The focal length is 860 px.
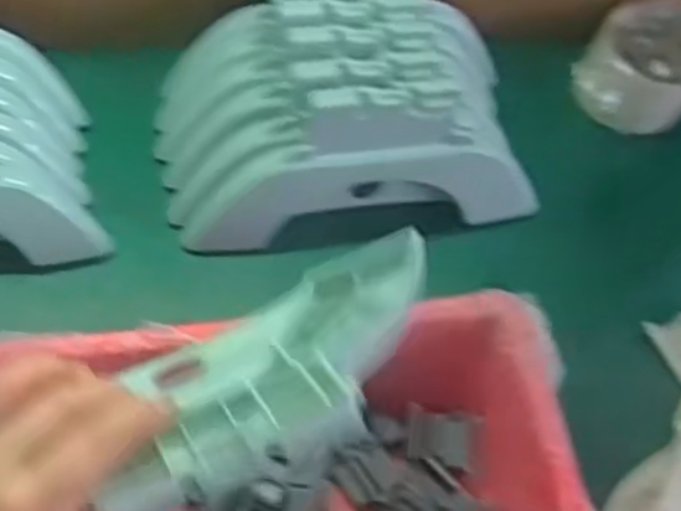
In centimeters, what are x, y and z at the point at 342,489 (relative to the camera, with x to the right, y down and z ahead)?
(0.0, 15.0, 54.8)

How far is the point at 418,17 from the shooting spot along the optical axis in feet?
2.062

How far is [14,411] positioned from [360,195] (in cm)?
37.5

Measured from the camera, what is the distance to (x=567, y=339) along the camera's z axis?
64.6 centimetres

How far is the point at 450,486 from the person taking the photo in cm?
55.9

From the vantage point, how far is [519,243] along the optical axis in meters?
0.682

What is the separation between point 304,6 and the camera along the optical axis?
60.3 centimetres

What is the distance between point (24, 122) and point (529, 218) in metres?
0.377

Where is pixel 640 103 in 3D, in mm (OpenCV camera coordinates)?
(218, -111, 734)

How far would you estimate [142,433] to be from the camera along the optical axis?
295 mm

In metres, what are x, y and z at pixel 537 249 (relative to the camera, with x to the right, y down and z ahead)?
(0.137, -0.001, 0.676)

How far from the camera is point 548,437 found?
51.7 cm

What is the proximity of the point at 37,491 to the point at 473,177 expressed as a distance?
0.433 metres

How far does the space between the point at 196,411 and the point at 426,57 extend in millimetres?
350

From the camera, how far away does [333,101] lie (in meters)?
0.568

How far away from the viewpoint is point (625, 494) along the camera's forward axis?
0.585m
